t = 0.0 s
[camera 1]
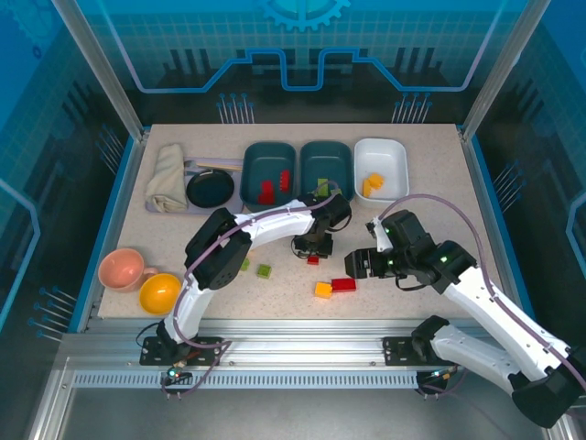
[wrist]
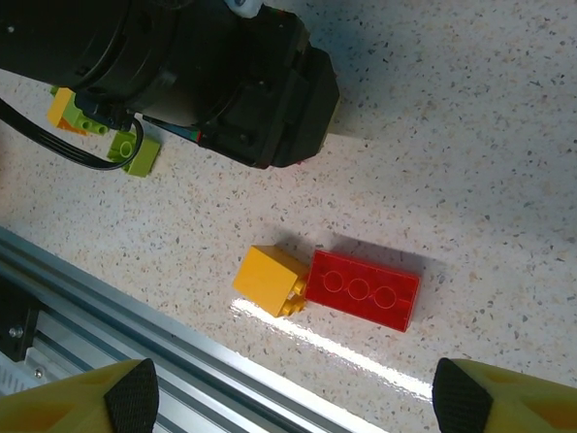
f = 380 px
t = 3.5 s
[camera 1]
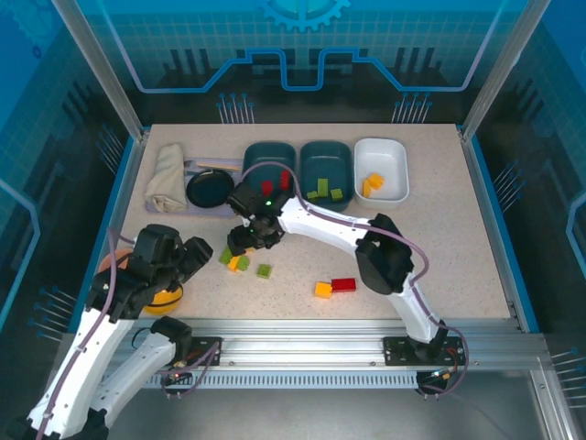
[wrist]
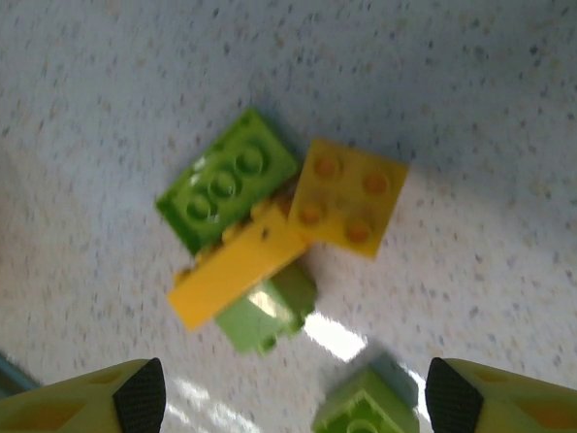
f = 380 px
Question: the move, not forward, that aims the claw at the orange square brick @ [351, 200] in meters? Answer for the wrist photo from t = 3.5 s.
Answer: Jog 0.018 m to the right and 0.030 m up.

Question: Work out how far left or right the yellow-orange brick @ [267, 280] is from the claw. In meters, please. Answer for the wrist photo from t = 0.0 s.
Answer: For the yellow-orange brick @ [267, 280]: 0.016 m to the left.

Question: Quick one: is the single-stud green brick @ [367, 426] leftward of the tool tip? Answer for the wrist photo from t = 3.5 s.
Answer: No

